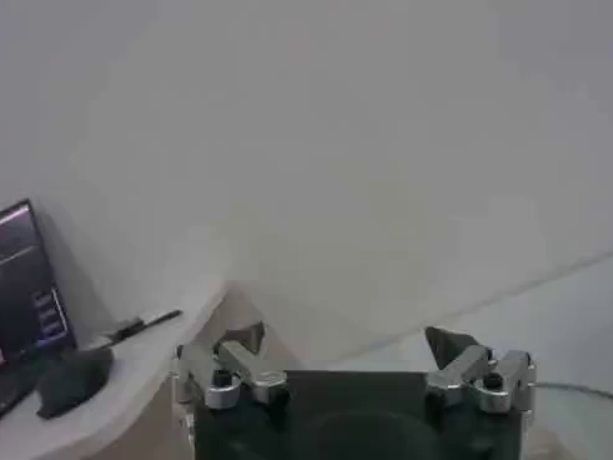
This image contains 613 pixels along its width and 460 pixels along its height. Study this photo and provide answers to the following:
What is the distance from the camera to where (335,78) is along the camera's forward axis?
1.895 ft

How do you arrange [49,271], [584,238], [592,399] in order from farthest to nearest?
1. [49,271]
2. [584,238]
3. [592,399]

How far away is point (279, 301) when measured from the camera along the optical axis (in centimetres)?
67.7

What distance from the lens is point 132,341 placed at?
0.55 m

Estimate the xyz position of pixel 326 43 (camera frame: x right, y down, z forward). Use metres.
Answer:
(0.028, -0.258, 0.567)

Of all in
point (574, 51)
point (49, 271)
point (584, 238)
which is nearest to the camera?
point (574, 51)

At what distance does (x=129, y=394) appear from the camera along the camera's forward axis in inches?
14.88

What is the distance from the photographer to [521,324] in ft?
1.80

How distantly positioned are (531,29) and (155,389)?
623 mm

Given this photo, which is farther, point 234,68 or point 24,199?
point 24,199

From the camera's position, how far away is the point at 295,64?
1.899 ft

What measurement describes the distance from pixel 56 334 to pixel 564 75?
32.58 inches

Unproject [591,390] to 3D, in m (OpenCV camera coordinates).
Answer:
(0.288, 0.162, 0.400)

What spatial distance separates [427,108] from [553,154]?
193 millimetres

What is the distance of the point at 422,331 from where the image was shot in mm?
651

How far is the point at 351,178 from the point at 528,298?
31.8 centimetres

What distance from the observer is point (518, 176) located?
1.913ft

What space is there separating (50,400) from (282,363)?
37.1 centimetres

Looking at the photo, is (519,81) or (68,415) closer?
(68,415)

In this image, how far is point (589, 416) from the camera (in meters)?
0.37

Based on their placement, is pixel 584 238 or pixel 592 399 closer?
pixel 592 399

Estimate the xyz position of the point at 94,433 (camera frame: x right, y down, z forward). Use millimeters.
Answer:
(-168, 160, 331)

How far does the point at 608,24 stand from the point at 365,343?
22.41 inches
